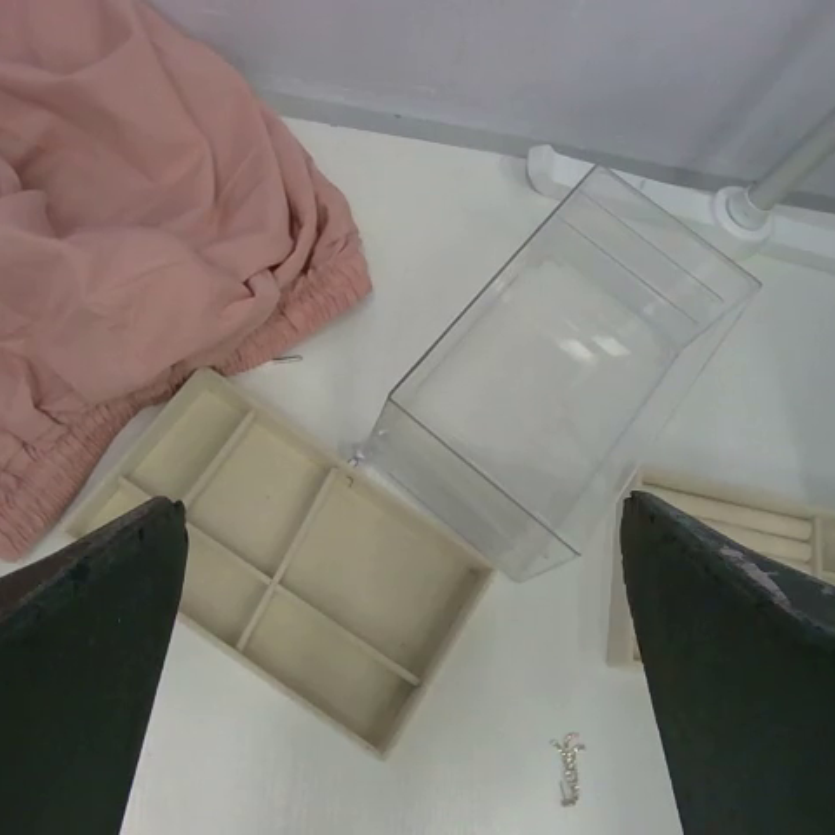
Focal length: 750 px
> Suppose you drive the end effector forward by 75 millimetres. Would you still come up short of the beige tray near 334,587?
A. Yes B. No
A. Yes
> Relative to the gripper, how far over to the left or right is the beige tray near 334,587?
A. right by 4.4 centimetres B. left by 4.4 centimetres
B. left by 4.4 centimetres
